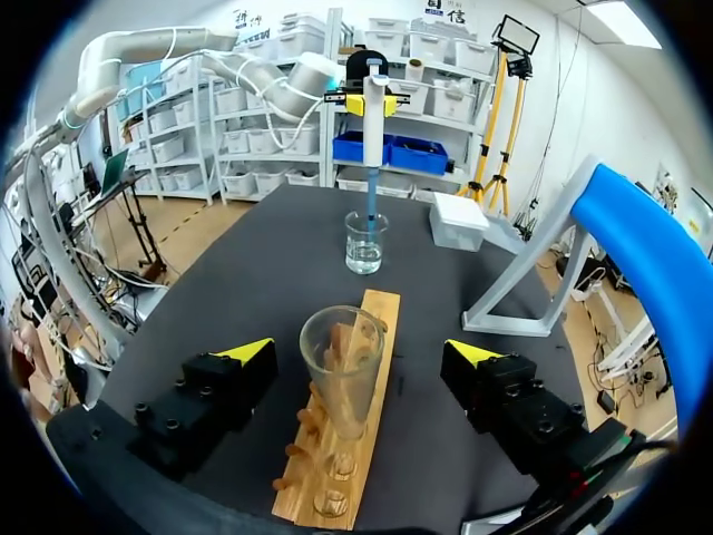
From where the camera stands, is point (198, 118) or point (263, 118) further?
point (263, 118)

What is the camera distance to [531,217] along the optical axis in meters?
2.046

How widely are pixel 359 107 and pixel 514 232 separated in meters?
0.432

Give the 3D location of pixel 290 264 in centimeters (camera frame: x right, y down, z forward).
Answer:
(-12.0, 0.8, 38.5)

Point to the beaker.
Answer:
[365, 243]

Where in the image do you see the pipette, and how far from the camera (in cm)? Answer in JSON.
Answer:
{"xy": [370, 122], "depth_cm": 25.2}

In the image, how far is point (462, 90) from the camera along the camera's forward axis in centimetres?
110.4

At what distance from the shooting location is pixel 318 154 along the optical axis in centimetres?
173.8

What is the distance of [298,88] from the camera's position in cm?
39.4

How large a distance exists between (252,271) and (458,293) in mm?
340

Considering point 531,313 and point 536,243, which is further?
point 531,313

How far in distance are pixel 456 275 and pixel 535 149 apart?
2.260m

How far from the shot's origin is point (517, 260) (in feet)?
0.761

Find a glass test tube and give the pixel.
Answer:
(340, 373)

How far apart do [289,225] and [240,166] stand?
2300 millimetres

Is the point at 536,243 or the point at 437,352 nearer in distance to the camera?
the point at 536,243

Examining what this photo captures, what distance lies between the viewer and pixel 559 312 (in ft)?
0.815

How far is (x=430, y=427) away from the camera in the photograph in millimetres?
194

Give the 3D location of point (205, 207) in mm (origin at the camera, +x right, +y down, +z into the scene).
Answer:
(-1703, -571, 2122)

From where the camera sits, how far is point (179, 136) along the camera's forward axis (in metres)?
2.105
